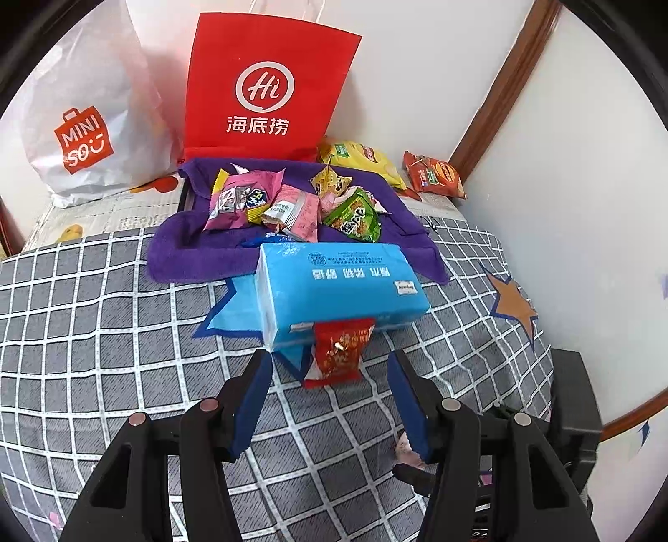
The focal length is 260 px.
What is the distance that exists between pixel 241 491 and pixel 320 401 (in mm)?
105

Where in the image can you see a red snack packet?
(339, 352)

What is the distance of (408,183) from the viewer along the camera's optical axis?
0.558 m

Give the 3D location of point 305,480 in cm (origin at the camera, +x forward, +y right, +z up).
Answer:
(16.1, -1.9, -15.0)

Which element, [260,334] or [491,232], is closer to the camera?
[260,334]

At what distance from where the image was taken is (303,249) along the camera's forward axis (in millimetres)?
229

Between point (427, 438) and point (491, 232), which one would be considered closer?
point (427, 438)

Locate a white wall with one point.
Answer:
(584,209)

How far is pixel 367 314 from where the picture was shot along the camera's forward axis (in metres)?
0.214

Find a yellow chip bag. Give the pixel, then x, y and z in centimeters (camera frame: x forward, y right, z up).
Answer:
(363,161), at (45.2, 6.6, 25.0)

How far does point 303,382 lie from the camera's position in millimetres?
216

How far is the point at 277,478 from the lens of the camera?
0.156 m

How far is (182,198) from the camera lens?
0.264 m

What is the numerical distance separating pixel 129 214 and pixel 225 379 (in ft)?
0.863

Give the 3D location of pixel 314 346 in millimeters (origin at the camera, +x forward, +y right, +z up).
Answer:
(239, -14, -54)

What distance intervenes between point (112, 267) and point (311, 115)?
345 mm

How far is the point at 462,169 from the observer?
62.2cm

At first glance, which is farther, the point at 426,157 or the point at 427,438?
the point at 426,157

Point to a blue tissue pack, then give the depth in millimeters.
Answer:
(340, 288), 216 millimeters

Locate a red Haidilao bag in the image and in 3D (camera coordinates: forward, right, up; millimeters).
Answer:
[266,84], at (266, -88, 289)

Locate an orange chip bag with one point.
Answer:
(434,175)

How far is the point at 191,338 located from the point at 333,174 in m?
0.280

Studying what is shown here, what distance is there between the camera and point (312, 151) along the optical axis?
387 mm
